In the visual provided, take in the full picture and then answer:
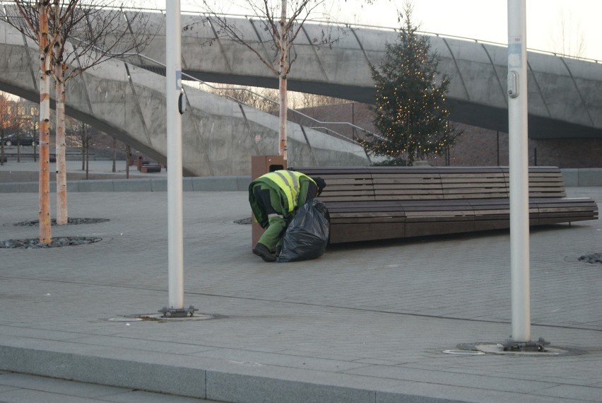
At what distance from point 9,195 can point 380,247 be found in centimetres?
1931

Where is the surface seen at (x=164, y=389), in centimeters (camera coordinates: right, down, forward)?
(-80, 111, 529)

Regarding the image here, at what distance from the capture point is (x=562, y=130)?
154 ft

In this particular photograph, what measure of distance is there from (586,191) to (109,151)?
58470 millimetres

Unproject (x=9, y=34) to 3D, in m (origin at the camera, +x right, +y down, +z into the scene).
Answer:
(-10.68, -6.10, 32.94)

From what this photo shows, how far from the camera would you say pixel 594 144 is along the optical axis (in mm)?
48125

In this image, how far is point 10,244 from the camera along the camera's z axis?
47.7ft

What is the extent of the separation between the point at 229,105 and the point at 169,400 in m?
28.7

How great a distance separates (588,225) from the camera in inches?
601

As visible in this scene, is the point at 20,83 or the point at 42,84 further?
the point at 20,83

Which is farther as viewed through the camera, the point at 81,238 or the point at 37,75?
the point at 37,75

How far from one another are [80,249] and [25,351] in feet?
26.4

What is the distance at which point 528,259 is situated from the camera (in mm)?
5699

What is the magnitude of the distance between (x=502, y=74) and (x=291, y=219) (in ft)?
111

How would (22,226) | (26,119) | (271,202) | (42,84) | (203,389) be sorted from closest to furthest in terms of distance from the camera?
(203,389) < (271,202) < (42,84) < (22,226) < (26,119)

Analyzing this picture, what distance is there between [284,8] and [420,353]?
12.7 m

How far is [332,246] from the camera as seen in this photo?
13.1m

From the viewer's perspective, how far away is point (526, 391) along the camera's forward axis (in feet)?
14.3

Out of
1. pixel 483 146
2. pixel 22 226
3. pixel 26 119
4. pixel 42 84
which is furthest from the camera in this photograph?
pixel 26 119

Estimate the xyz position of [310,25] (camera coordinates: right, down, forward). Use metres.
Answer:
(0.44, -8.07, 41.31)

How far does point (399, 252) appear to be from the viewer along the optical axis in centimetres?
1244

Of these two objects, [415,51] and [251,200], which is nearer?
[251,200]

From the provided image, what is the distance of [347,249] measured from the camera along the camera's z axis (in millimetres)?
12891
